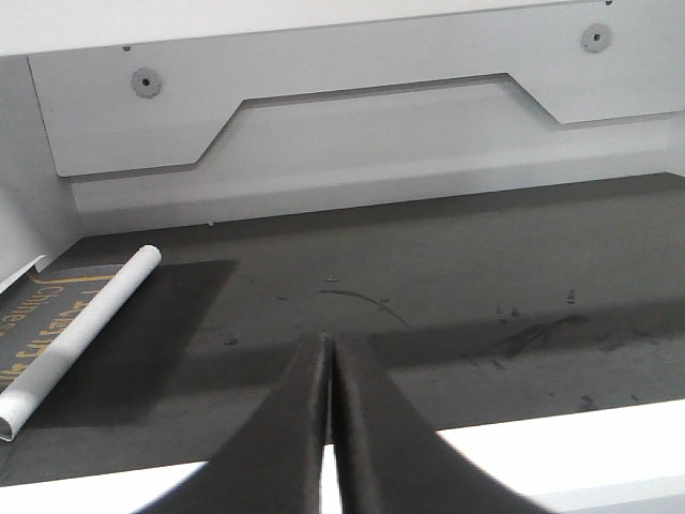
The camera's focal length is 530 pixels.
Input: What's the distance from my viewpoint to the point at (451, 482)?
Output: The camera is 6.3 centimetres from the point at (451, 482).
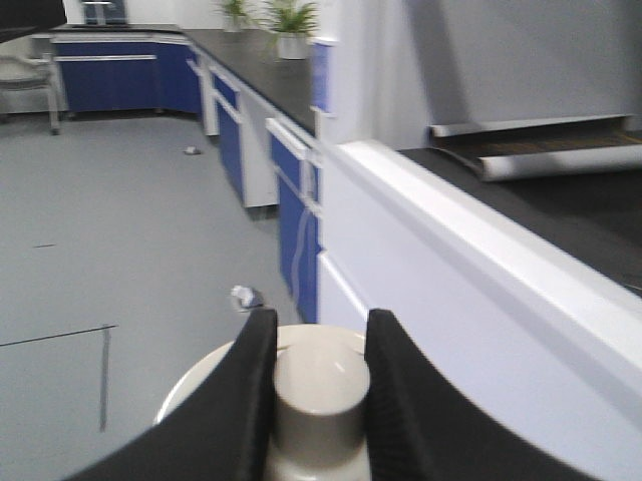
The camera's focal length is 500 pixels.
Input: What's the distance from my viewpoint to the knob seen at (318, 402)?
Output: The camera is 9.5 centimetres from the knob seen at (318, 402).
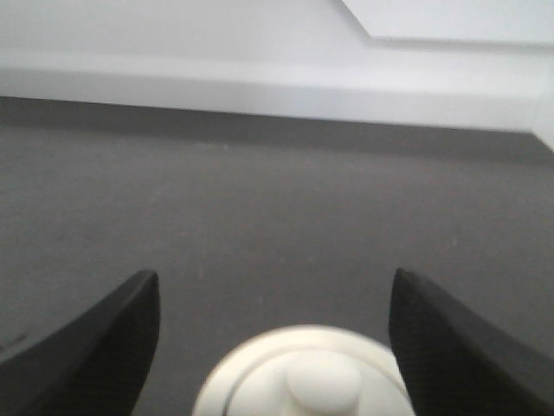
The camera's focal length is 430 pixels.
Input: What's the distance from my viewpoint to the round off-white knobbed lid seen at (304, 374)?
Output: The camera is 14.0 centimetres from the round off-white knobbed lid seen at (304, 374).
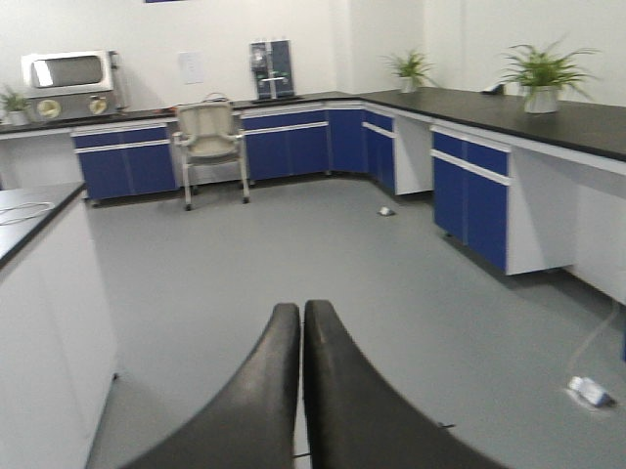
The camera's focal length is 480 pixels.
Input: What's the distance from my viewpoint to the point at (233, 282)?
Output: The camera is 247.6 centimetres from the point at (233, 282).
